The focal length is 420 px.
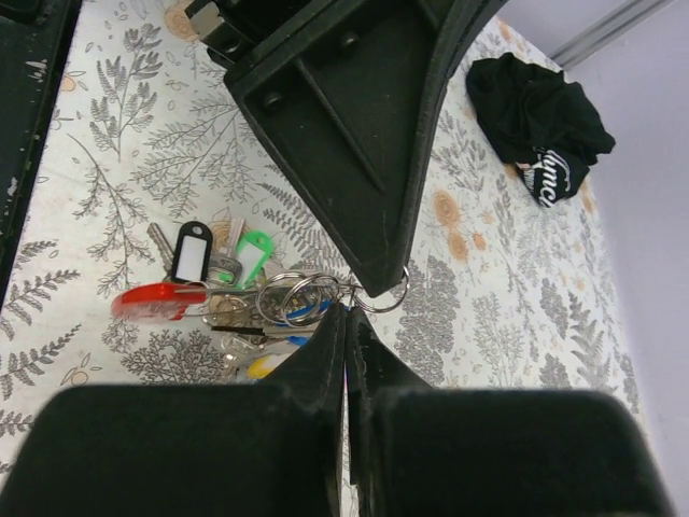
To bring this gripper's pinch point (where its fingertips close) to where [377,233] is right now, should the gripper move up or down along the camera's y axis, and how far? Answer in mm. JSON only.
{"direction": "up", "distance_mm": 29}

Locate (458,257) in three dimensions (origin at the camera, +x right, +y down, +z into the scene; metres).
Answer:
(0.110, -0.005, 0.422)

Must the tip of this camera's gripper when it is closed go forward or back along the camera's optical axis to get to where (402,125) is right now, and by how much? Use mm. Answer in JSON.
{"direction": "back", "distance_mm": 18}

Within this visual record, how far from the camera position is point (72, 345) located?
0.710 feet

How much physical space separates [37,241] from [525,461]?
260 mm

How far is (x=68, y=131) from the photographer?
242 mm

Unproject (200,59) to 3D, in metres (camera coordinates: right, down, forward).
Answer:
(-0.109, -0.150, 0.309)

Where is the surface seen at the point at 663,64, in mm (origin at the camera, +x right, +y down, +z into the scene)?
(486, -307, 643)

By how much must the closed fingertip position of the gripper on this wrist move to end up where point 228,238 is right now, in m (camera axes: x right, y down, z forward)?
(-0.079, -0.035, 0.133)

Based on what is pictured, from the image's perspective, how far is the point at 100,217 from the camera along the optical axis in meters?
0.24

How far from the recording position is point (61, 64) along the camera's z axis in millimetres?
251

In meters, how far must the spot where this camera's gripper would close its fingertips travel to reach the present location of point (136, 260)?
0.16

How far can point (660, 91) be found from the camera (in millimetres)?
639

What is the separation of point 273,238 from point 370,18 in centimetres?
19.9

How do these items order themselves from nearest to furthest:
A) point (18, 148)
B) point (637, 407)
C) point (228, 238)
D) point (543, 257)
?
point (18, 148) < point (228, 238) < point (543, 257) < point (637, 407)

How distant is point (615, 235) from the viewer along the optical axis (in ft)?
2.15

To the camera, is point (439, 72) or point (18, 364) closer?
point (439, 72)

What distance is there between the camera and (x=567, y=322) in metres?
0.51

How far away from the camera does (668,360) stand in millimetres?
575

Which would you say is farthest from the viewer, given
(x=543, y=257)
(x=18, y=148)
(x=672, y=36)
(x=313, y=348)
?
(x=672, y=36)

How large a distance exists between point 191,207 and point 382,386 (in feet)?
0.76

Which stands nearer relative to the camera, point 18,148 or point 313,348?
point 313,348

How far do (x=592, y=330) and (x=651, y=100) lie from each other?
386 mm

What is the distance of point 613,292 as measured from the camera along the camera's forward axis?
614 millimetres

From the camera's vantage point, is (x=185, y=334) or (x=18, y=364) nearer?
(x=18, y=364)

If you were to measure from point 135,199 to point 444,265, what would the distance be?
0.890 feet

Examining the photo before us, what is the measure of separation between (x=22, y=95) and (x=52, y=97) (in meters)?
0.01
